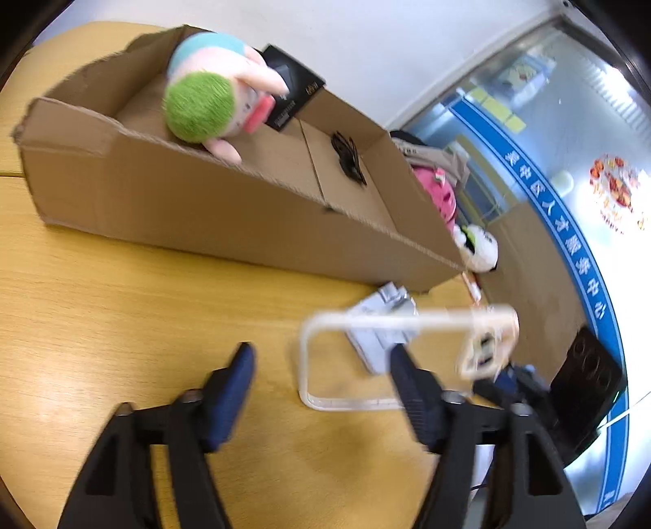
What's the camera depth reading for the point at (406, 76)?
Approx. 75.1 cm

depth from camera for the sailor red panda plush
Not visible

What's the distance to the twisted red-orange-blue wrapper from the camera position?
Twisted red-orange-blue wrapper not visible

